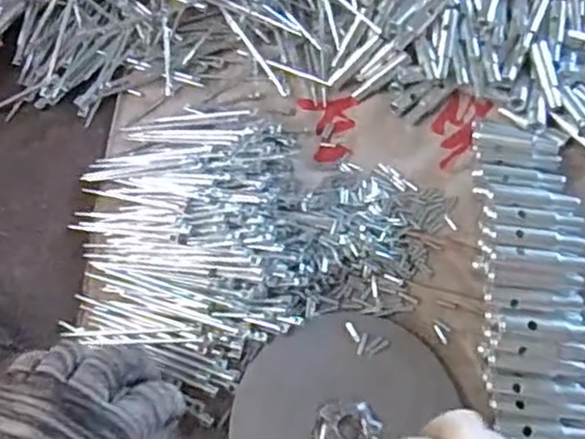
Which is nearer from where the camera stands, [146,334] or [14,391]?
[14,391]

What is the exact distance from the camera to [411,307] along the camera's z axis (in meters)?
0.412

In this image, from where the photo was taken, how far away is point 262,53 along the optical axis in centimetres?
49.3

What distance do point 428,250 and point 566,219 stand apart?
0.088 metres

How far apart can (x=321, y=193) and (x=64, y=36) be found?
9.52 inches

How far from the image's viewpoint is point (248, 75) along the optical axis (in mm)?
492

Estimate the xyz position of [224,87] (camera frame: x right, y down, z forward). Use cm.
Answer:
(-5.1, -10.0, 49.0)

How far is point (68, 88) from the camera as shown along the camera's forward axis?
0.495 meters

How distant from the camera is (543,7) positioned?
46.8cm

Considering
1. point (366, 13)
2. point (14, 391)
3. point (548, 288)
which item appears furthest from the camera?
point (366, 13)

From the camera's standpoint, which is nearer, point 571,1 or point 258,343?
point 258,343

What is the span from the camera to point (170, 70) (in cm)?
49.0

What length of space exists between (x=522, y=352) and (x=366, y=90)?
8.29 inches

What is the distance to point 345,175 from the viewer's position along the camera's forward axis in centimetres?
45.6

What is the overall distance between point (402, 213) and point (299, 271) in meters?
0.079

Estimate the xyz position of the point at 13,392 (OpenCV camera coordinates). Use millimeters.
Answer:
(-133, 81, 329)

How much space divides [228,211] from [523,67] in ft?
0.781

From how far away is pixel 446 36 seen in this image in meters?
0.458

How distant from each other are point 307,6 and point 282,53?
49 mm

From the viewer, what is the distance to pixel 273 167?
0.445 meters

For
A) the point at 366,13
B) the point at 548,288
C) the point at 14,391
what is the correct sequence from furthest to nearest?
1. the point at 366,13
2. the point at 548,288
3. the point at 14,391

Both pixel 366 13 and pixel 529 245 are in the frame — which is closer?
pixel 529 245

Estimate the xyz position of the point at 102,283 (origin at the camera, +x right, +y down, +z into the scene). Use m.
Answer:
(-0.120, 0.039, 0.426)
